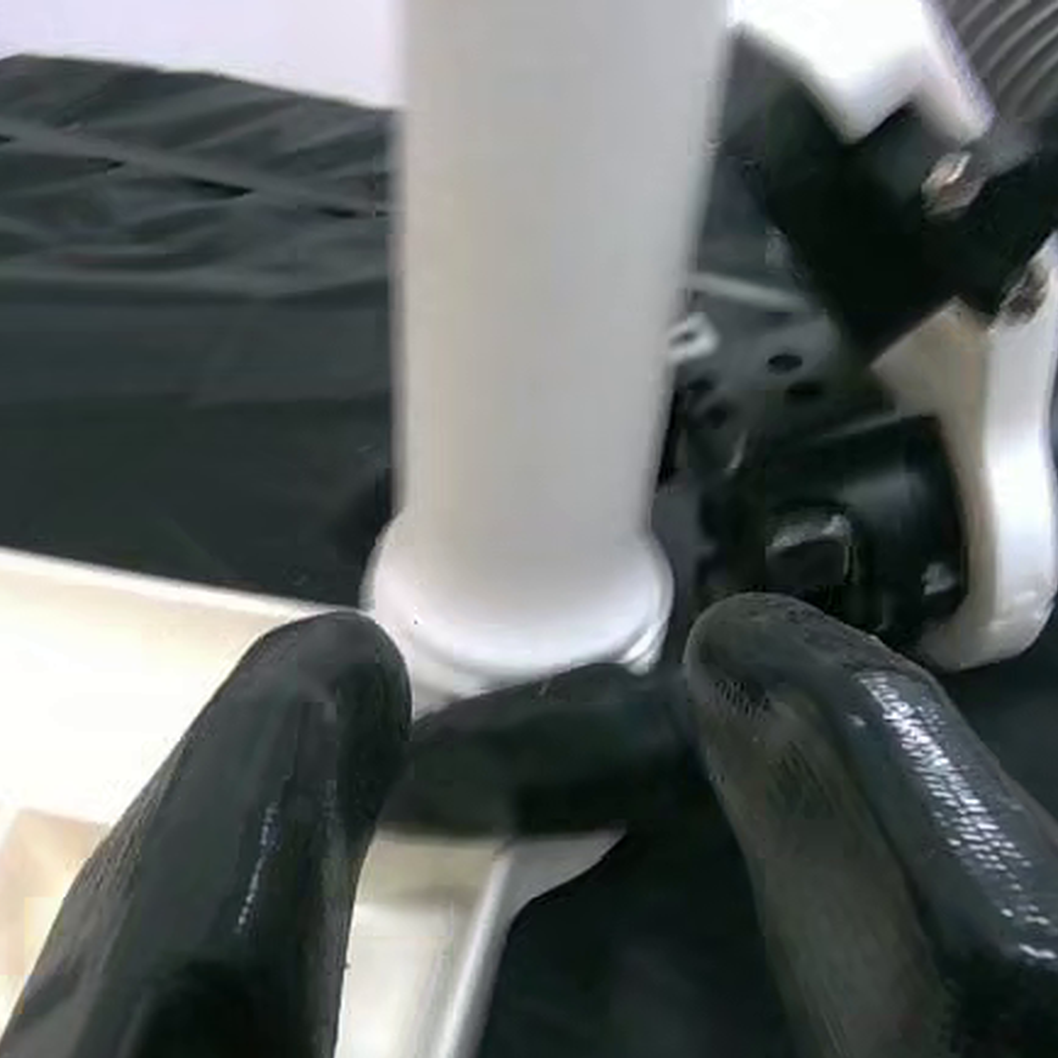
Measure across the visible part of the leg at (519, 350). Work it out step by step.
Real span ≈ 4.2 cm
Edge pixels: (395, 343), (665, 360)
Span in pixels = √((665 - 395)² + (360 - 343)²) = 271 px
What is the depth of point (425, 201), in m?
0.139
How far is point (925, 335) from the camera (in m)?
0.150
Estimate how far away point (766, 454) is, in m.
0.162
